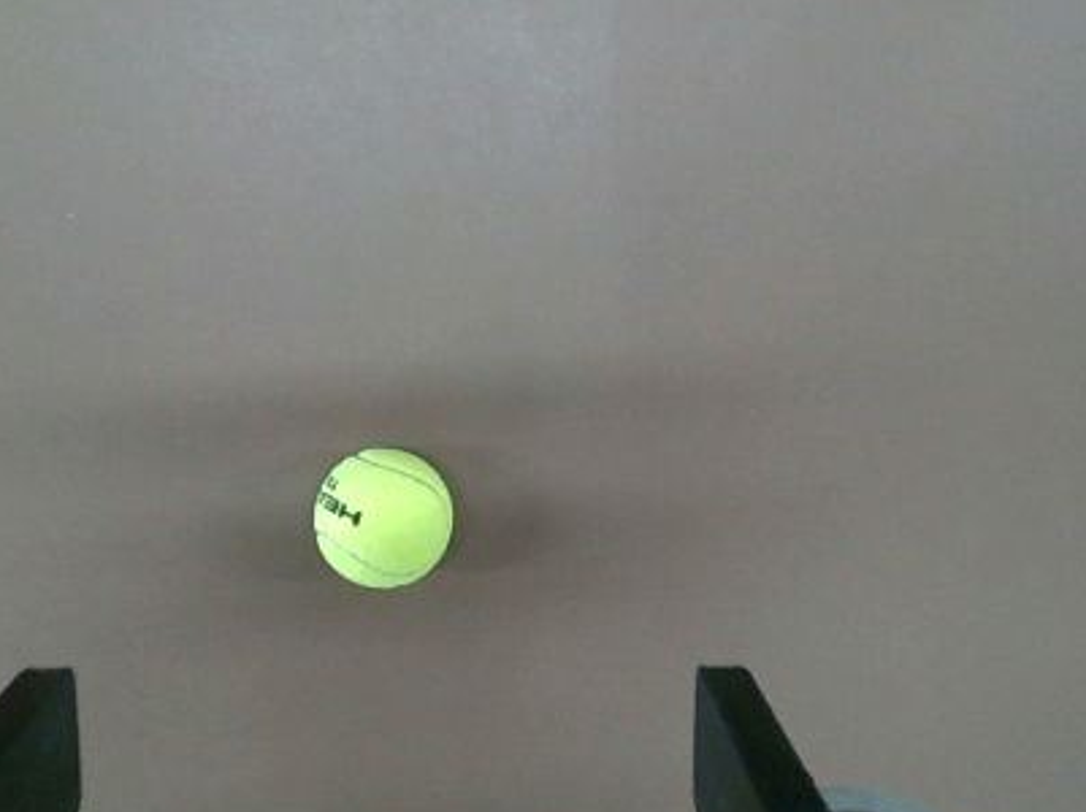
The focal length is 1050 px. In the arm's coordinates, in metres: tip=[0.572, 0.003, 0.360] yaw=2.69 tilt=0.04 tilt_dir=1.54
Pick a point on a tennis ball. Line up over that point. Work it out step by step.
Tennis ball: pixel (383, 507)
Where the gripper would land: (422, 322)
Error right in the picture: about -0.019 m
Error up in the picture: about -0.075 m
Picture right, in the arm's axes = (cos(yaw), sin(yaw)) = (cos(2.69), sin(2.69)) = (-0.900, 0.436)
Picture up, in the arm's axes = (-sin(yaw), cos(yaw)) = (-0.436, -0.900)
Move = error right * picture right + error up * picture up = -0.019 * (-0.900, 0.436) + (-0.075) * (-0.436, -0.900) = (0.050, 0.059) m
Goal = tip + move = (0.572, 0.003) + (0.050, 0.059) = (0.622, 0.062) m
Length of the move = sqrt(0.050^2 + 0.059^2) = 0.077 m
Already lined up (within 0.02 m)? 0.077 >= 0.02, so no
